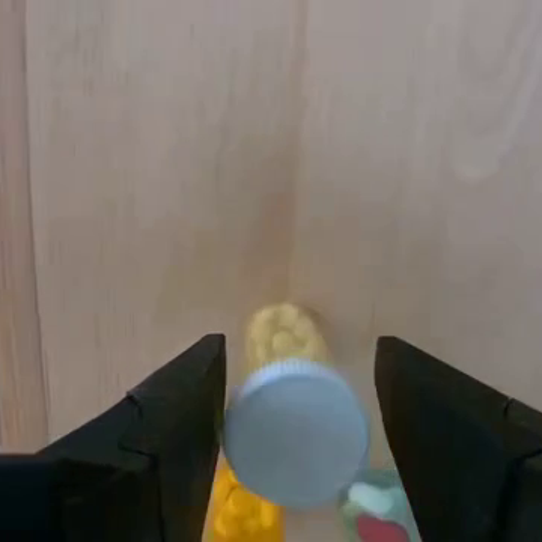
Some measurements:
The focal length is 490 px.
The white cap lies at roughly 88 millimeters from the camera.
The width of the white cap is 26 millimeters.
